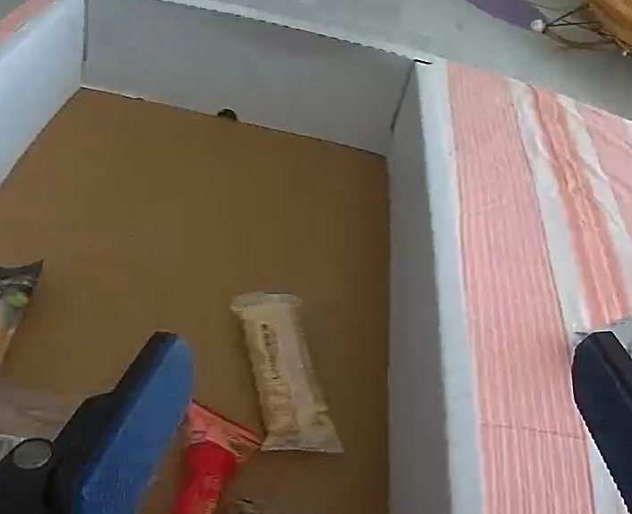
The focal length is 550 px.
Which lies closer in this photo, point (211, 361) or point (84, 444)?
point (84, 444)

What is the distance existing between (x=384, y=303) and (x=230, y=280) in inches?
3.88

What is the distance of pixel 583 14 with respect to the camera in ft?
7.12

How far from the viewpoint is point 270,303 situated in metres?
0.33

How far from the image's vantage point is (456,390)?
21.4cm

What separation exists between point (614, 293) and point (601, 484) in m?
0.18

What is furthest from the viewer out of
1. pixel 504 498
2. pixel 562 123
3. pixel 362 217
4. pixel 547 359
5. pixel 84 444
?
pixel 562 123

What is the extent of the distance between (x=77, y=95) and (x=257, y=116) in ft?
0.53

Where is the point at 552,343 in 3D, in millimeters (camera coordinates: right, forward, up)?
(162, 356, -63)

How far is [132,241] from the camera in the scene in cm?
34.4

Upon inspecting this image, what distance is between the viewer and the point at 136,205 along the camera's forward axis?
36.6 cm

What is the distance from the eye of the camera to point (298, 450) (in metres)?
0.27

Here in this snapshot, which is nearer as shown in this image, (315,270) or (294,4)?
(315,270)

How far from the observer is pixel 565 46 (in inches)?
87.72

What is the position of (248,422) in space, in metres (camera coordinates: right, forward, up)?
(-0.036, 0.281, -0.087)

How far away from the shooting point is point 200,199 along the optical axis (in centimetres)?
38.4

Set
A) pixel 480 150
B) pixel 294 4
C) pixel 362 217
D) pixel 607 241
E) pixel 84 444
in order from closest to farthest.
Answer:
pixel 84 444
pixel 362 217
pixel 607 241
pixel 480 150
pixel 294 4

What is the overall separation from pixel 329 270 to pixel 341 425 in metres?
0.11

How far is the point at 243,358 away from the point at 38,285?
131 mm

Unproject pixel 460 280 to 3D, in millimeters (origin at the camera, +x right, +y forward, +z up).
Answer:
(68, 255, -12)

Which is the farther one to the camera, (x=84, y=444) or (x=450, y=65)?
(x=450, y=65)

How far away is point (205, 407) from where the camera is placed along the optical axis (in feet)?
0.91

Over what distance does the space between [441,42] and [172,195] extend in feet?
6.08
